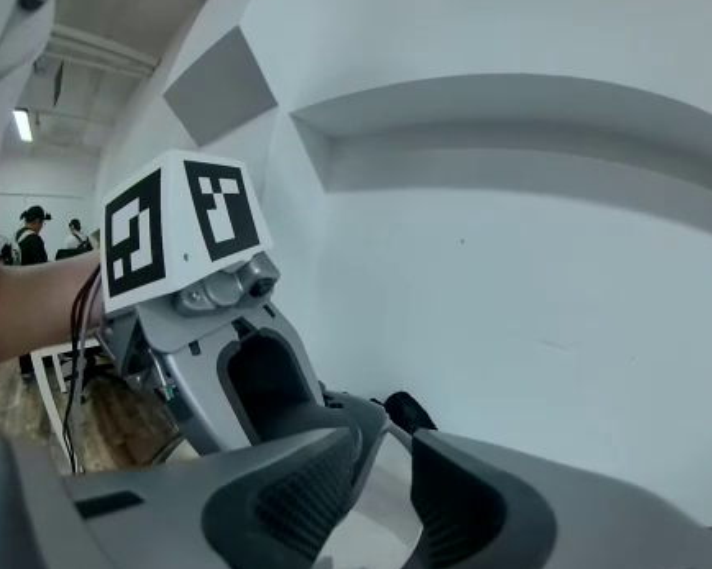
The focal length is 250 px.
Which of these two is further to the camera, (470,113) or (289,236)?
(289,236)

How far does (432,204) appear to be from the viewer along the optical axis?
506 millimetres

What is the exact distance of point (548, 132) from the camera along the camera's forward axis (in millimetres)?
370

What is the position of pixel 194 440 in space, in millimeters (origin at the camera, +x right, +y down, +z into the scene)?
(-89, 80, 107)

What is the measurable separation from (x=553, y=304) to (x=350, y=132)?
60.8 cm

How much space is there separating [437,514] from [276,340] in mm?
148

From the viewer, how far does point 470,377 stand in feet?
1.52

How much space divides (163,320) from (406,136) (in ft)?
1.95

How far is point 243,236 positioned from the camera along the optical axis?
14.3cm

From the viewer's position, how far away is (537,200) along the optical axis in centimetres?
39.5

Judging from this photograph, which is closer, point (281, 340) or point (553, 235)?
point (281, 340)

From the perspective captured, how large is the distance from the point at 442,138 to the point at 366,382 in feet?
1.97

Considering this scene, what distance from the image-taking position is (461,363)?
0.47 metres

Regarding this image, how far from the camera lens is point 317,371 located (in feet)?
2.21

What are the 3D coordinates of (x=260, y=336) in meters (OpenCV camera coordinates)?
(-0.068, 0.036, 0.169)

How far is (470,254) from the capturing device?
467 millimetres

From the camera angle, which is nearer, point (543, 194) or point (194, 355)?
point (194, 355)

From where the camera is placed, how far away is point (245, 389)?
0.18 meters

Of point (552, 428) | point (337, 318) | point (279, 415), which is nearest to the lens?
point (279, 415)

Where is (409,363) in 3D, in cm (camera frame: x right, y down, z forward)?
(12.0, 17.9, 53.5)

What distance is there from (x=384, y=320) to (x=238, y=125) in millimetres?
620

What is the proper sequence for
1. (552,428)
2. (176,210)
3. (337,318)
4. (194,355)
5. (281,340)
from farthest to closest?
(337,318), (552,428), (281,340), (194,355), (176,210)
